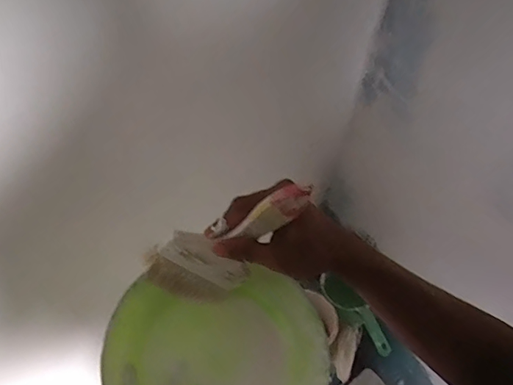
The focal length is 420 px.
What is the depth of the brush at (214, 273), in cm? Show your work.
Opposite edges: (146, 267), (311, 198)
Physical size parallel to the image plane: about 16.3 cm
Size in pixels = sqrt((311 - 146)^2 + (267 - 198)^2) = 179 px
Depth = focal length * physical size / size in pixels = 420 * 16.3 / 179 = 38.2 cm
